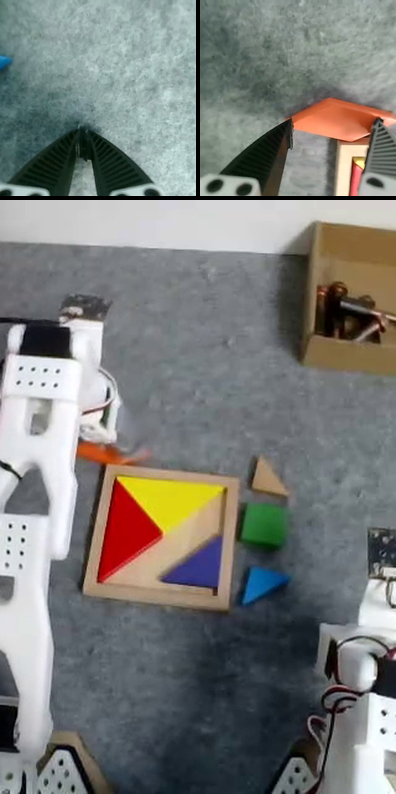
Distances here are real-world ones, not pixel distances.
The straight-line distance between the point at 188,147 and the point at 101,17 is 9.6 cm.
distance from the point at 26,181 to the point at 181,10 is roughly 12.2 cm
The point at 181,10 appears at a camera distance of 11.1 cm.
